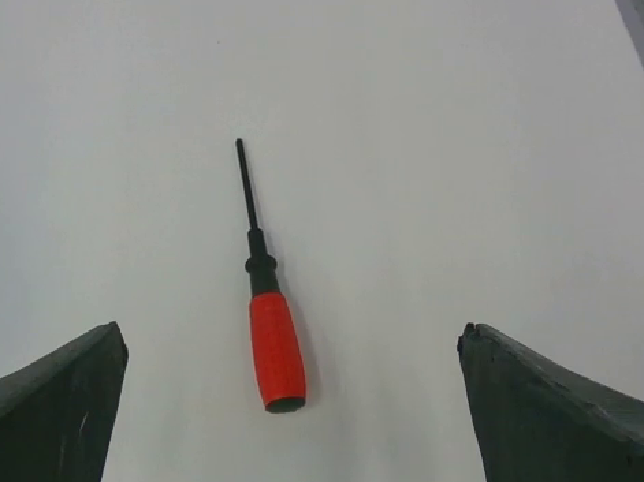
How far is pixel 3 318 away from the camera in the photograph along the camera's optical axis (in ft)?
0.982

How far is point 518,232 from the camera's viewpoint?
320 millimetres

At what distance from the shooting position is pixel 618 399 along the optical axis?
0.314ft

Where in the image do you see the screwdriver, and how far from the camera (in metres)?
(275, 336), 0.270 metres

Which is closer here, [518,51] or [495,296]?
[495,296]

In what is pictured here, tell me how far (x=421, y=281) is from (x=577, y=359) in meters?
0.083

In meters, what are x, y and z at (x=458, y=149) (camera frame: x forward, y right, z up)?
(0.347, 0.078, 0.052)

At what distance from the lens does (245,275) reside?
0.310 meters

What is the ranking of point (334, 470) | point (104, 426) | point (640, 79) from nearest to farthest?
1. point (104, 426)
2. point (334, 470)
3. point (640, 79)

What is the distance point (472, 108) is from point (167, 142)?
18.3 cm

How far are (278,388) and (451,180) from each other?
15.6 centimetres

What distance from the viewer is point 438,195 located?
0.332 m

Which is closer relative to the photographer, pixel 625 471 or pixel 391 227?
pixel 625 471

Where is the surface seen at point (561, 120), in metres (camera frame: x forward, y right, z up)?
(0.356, 0.140, 0.070)

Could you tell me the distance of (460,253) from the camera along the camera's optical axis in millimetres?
314

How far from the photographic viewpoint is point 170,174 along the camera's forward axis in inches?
13.42

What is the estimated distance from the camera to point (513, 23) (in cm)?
39.5
